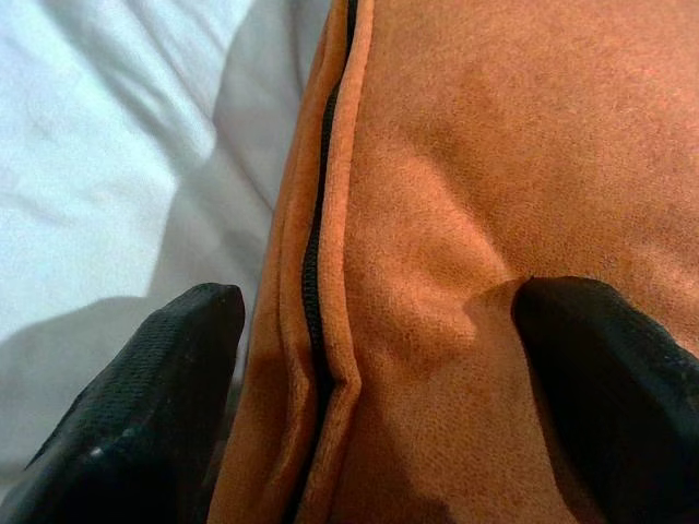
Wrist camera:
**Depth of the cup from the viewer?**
I can't see the cup here.

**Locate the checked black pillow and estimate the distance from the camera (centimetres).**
I can't find the checked black pillow in this picture.

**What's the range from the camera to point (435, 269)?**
9.8 cm

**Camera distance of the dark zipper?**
9.3 cm

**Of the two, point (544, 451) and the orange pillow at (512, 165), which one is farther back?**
The orange pillow at (512, 165)

